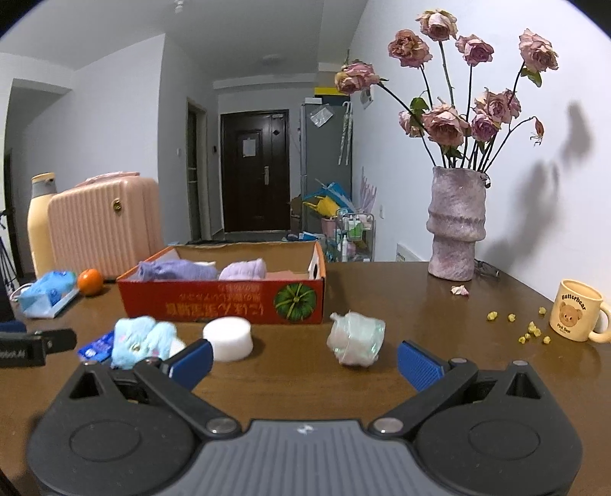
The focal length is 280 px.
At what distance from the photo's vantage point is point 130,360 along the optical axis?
26.0 centimetres

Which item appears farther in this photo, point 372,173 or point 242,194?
point 242,194

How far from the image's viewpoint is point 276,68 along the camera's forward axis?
354.3cm

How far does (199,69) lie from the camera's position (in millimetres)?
3090

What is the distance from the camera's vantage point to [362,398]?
26.7 cm

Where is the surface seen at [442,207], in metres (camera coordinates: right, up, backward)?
(0.283, 0.142, -0.532)

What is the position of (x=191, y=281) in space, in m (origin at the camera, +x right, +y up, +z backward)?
(-0.164, -0.008, -0.383)

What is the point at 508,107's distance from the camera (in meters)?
0.35

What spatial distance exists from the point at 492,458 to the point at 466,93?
1.06 metres

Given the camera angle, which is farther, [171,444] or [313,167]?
[313,167]

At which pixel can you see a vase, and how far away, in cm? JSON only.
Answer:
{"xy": [456, 225], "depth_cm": 51.9}

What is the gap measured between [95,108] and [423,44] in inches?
136.85

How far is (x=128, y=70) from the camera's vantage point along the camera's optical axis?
2020 millimetres

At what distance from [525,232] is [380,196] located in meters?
1.49

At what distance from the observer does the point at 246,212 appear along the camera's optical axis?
4899 mm

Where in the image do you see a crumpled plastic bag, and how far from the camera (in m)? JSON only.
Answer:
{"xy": [356, 338], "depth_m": 0.290}

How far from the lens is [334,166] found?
9.758 feet

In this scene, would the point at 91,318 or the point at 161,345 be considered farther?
the point at 91,318

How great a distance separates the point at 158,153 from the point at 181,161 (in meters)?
0.64
